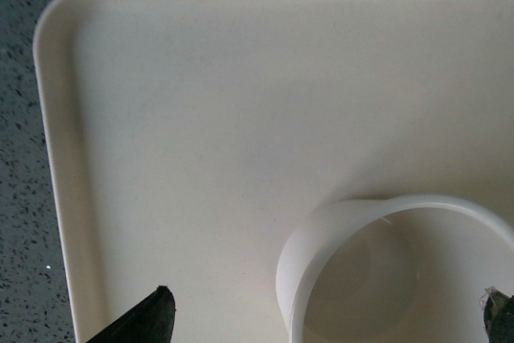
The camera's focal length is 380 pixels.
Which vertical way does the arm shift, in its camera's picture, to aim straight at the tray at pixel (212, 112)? up
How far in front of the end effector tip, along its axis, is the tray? 12.6 cm
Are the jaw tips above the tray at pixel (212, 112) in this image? no
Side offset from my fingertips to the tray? left: 5.1 cm
